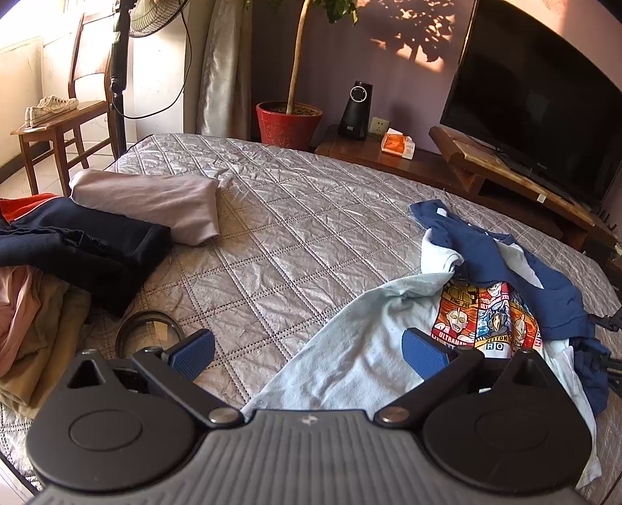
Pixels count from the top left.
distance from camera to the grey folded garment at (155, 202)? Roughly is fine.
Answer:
11 inches
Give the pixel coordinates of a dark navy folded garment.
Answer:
(89, 253)
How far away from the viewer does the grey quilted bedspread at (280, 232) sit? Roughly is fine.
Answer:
14 inches
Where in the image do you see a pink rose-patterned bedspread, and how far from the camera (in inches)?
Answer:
I don't see a pink rose-patterned bedspread.
